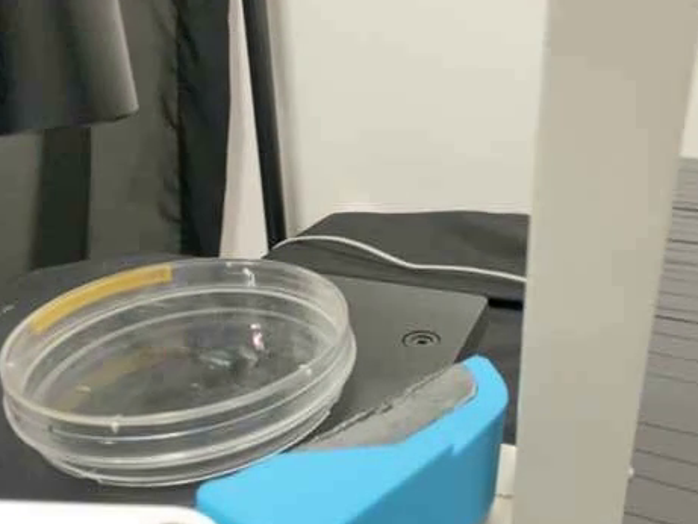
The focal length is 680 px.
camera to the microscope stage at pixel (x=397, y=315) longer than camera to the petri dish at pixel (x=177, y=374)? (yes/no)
Yes.
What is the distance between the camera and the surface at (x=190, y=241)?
Roughly 104.9 cm.
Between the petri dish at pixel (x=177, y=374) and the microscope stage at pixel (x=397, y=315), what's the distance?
Roughly 7.9 cm.
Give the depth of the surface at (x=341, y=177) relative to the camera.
Roughly 91.7 cm.
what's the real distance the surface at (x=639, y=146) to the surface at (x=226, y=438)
Roughly 10.5 cm.
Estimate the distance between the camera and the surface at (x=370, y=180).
Roughly 90.0 cm.
